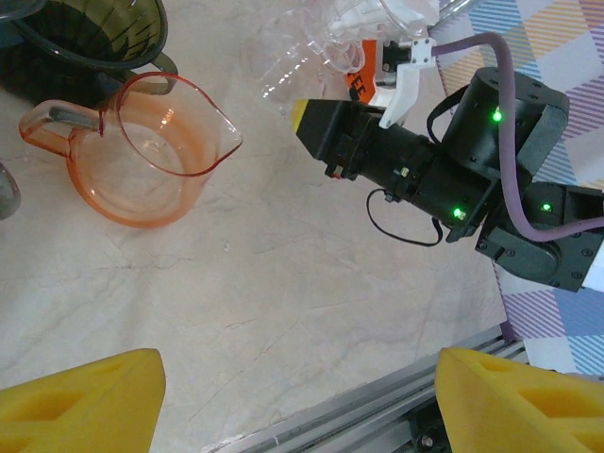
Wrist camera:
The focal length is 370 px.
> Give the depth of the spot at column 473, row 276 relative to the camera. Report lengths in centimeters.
Approx. 65.6 centimeters.
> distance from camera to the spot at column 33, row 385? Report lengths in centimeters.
Approx. 7.0 centimeters.
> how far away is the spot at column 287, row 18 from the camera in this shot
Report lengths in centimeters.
Approx. 49.6 centimeters.
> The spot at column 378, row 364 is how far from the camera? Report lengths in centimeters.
Approx. 43.6 centimeters.
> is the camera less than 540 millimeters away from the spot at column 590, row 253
Yes.
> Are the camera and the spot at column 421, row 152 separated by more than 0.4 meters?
No.
